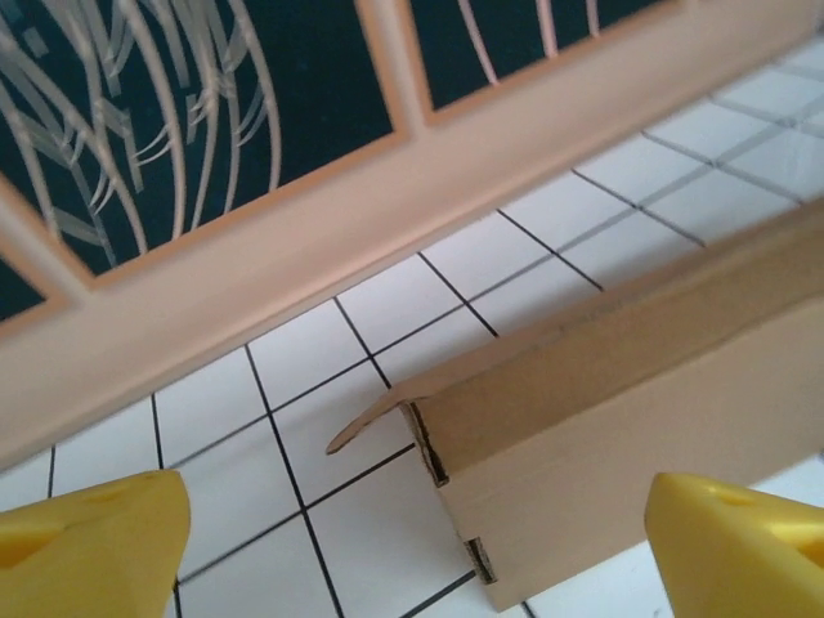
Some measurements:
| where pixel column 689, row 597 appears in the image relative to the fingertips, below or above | below |
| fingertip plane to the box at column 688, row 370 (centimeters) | 10 |
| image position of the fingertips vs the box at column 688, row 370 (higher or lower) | lower |
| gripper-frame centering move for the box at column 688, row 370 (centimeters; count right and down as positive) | [10, 3] |
